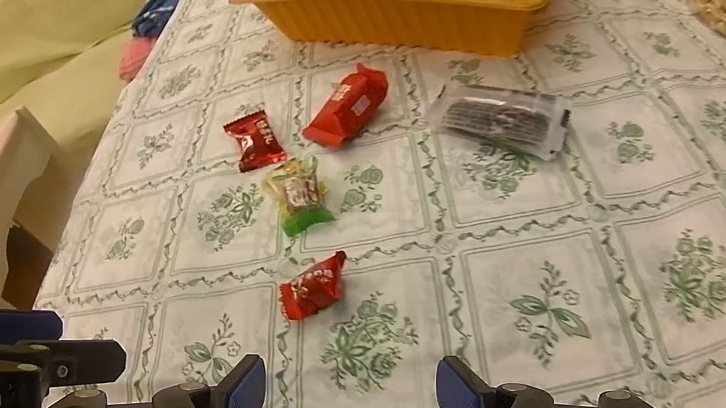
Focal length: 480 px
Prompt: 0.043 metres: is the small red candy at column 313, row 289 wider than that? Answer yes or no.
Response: No.

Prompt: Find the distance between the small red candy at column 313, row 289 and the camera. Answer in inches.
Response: 9.3

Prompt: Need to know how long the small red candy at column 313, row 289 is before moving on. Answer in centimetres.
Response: 3.6

